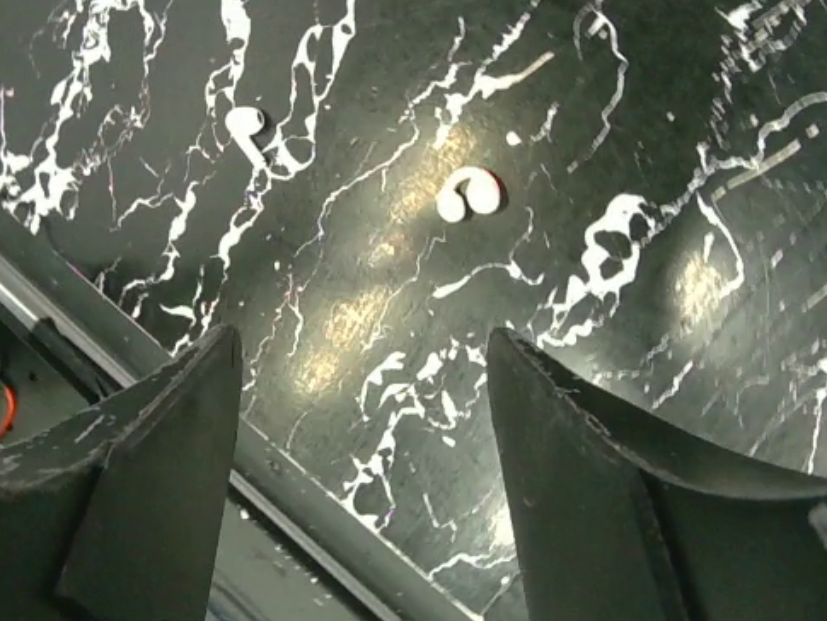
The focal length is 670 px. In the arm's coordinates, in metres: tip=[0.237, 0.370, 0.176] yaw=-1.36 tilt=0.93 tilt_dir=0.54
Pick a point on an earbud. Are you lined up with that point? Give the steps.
Earbud: pixel (480, 197)
Spot straight below the gripper: (506, 290)
Error right in the picture ~ -0.009 m
Error up in the picture ~ 0.042 m
Picture right, in the arm's axes = (cos(yaw), sin(yaw)) = (cos(-1.36), sin(-1.36)) = (0.209, -0.978)
Picture up, in the arm's axes = (-sin(yaw), cos(yaw)) = (0.978, 0.209)
Move = error right * picture right + error up * picture up = -0.009 * (0.209, -0.978) + 0.042 * (0.978, 0.209) = (0.039, 0.018) m
Goal = tip + move = (0.237, 0.370) + (0.039, 0.018) = (0.276, 0.388) m
Distance to move = sqrt(0.039**2 + 0.018**2) = 0.043 m
Lined up (within 0.02 m)? 0.043 >= 0.02, so no
